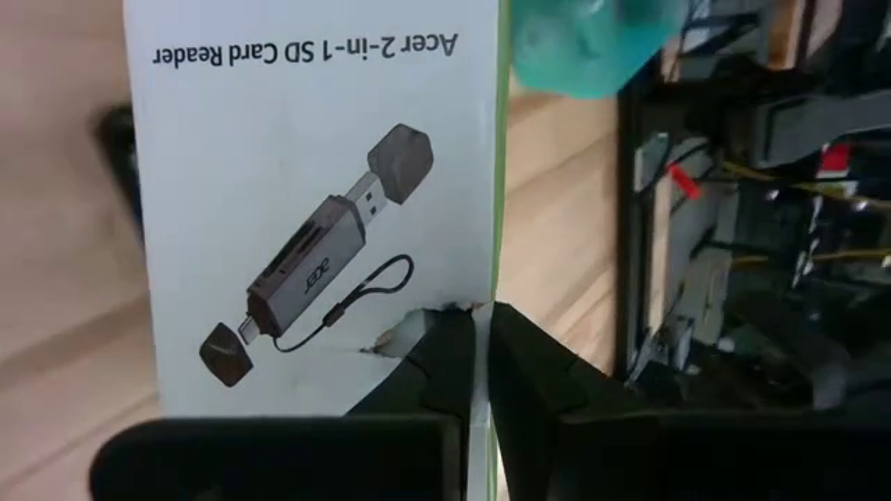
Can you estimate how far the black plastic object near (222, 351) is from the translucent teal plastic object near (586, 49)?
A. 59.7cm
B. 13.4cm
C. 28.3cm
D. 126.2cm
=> C
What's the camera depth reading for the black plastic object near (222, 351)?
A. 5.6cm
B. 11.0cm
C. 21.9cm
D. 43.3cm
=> B
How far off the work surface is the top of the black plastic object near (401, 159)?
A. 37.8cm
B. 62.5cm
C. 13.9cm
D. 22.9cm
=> C
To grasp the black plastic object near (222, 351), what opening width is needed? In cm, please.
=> 1.3cm
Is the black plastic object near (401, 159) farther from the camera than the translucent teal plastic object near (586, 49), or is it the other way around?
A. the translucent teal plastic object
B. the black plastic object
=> A
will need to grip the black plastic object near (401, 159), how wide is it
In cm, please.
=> 1.4cm
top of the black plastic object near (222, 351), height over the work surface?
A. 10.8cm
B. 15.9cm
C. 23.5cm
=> A
